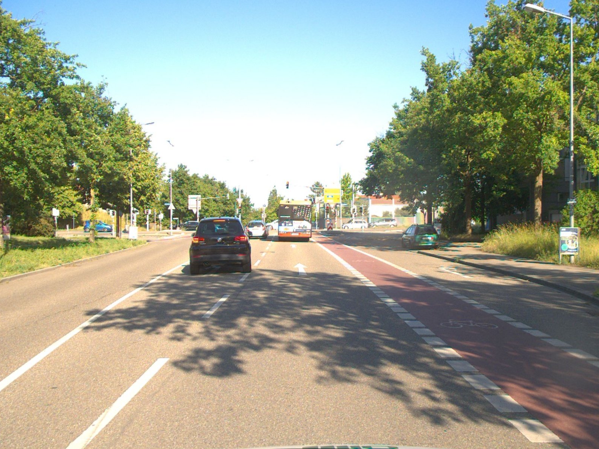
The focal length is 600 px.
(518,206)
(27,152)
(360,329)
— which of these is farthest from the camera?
(518,206)

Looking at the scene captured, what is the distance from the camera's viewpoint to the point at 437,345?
306 inches

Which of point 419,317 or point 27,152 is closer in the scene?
point 419,317

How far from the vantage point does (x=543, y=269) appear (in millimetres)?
18824

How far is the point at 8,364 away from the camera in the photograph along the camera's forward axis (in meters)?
6.93

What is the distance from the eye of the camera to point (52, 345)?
7.92m

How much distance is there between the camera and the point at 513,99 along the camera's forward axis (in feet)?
102

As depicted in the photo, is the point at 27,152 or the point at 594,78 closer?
the point at 27,152

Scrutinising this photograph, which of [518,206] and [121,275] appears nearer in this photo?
[121,275]

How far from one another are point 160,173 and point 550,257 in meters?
33.4

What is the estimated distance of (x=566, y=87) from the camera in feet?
92.0

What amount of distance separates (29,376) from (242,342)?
2545mm

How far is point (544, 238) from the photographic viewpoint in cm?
2438

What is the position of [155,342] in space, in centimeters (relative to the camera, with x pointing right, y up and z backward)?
(-187, -146, -793)

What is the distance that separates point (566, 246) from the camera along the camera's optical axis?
20.8 meters

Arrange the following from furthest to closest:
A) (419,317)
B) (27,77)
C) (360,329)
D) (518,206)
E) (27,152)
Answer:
(518,206) > (27,77) > (27,152) > (419,317) > (360,329)

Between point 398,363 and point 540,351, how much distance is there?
2012 millimetres

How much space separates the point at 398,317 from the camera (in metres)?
10.0

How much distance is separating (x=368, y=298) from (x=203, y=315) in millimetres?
3944

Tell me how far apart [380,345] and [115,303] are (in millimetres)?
6517

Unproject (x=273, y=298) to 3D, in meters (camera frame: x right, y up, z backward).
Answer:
(-0.53, -1.43, -12.30)

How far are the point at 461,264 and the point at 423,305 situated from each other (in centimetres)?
1222

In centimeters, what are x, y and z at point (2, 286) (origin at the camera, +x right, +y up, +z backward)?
(-821, -162, -1698)
